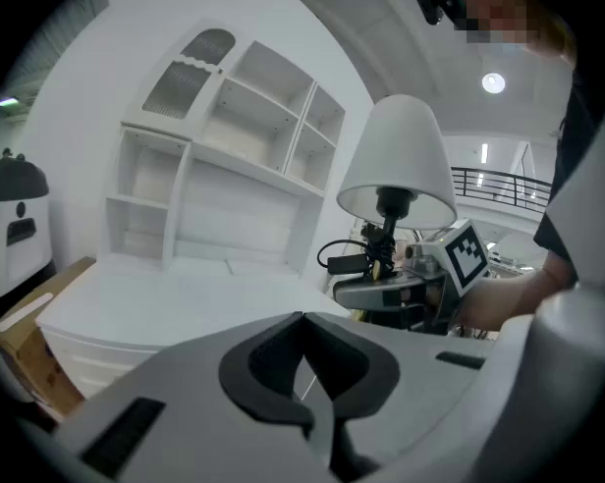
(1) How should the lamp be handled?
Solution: Hold it by its stem, keep the cord clear, and avoid squeezing the shade.
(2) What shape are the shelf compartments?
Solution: Rectangular
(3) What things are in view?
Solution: Lamp, white shelving unit, cardboard box, grippers, railing, person's arm
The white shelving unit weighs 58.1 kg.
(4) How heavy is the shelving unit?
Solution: 58.1 kg
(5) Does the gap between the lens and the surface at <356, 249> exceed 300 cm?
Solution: no
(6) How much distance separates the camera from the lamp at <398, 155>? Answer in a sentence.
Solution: Measured from the camera, the lamp at <398, 155> is 12 cm away.
